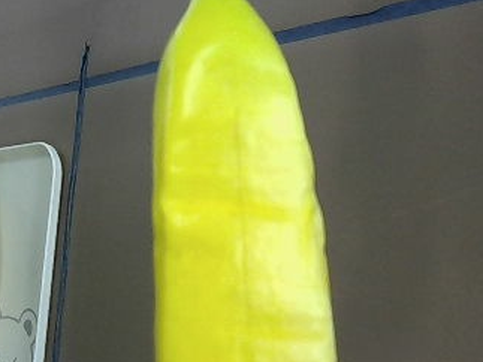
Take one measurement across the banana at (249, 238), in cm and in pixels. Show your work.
True size ≈ 3.1 cm
Opposite edges: (154, 244), (323, 235)
Apparent size = √((323 − 154)² + (244 − 235)²) = 169 px
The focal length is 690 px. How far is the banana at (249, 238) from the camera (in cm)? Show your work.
Distance from the camera = focal length × true size / apparent size = 690 × 3.1 / 169 = 12.7 cm
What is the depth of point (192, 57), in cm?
13.5
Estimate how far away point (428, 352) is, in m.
0.364
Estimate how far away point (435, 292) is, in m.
0.367
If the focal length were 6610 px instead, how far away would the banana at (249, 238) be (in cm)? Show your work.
Distance from the camera = focal length × true size / apparent size = 6610 × 3.1 / 169 = 121.2 cm
